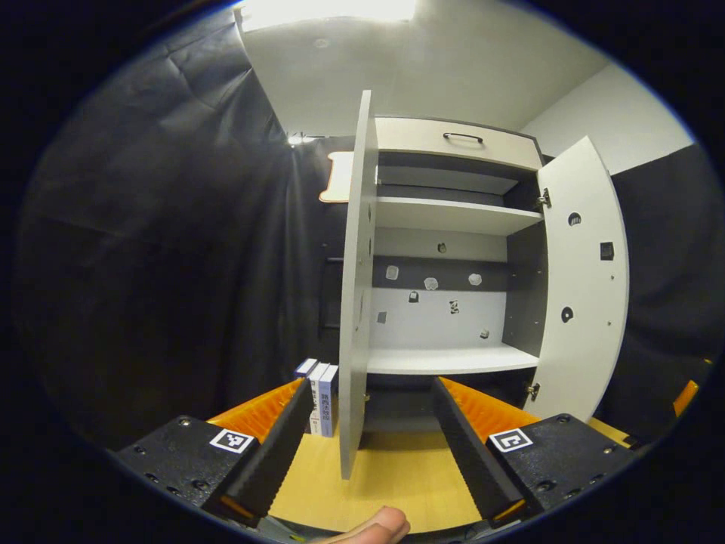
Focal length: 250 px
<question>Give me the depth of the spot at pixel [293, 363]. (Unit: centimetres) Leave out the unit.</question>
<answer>95.2</answer>
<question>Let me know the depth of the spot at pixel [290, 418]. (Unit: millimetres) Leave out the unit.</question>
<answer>94</answer>
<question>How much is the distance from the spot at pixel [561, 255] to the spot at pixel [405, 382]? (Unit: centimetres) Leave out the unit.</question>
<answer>66.8</answer>
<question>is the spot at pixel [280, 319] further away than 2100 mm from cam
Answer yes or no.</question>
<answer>No</answer>
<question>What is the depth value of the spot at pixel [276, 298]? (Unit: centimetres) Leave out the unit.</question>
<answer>94.1</answer>
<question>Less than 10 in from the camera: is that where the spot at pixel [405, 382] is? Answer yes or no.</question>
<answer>No</answer>
